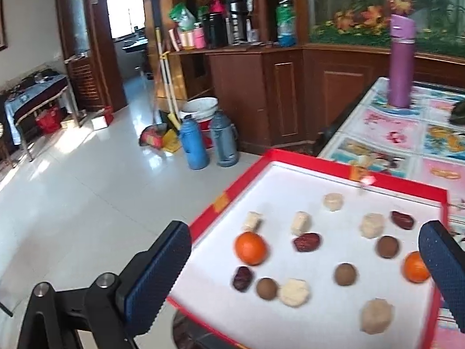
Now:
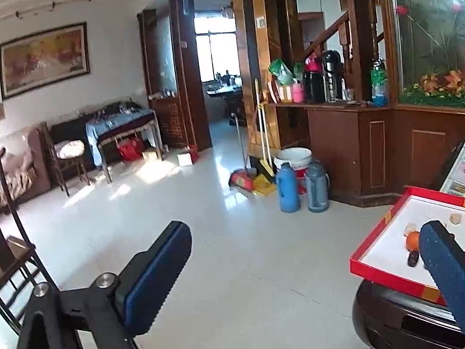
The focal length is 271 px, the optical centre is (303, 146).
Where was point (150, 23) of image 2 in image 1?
out of view
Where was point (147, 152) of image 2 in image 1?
[65, 121]
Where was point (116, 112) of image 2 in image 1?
[32, 83]
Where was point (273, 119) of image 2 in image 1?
[178, 69]
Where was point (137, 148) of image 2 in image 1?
[56, 117]
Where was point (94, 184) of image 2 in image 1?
[18, 165]
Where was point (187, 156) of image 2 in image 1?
[101, 119]
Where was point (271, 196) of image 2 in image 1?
[179, 153]
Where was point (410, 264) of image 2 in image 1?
[237, 287]
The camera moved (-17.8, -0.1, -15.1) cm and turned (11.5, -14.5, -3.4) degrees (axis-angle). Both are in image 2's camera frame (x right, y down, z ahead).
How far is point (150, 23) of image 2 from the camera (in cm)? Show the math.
Match in image 1: out of view, so can't triangulate
Depth by eye ≈ 382.7 cm
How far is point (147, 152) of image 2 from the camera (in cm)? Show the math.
Match in image 1: (65, 121)
Lens distortion: too large to triangulate
Depth by eye ≈ 349.9 cm
